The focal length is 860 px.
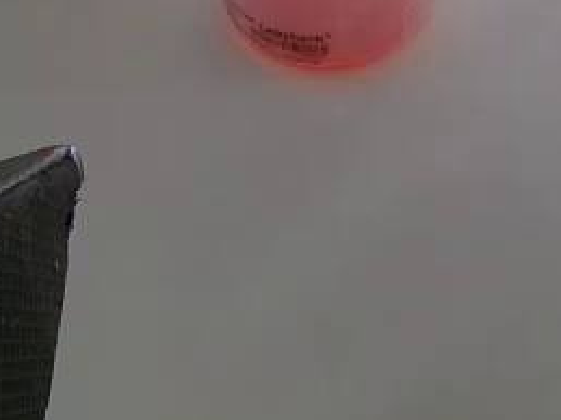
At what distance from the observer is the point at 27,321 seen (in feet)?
0.27

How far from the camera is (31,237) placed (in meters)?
0.09

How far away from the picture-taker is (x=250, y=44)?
0.26m

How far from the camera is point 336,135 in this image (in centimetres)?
24.2

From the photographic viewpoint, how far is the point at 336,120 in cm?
24.5

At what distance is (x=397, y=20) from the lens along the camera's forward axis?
242mm

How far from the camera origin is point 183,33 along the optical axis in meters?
0.26
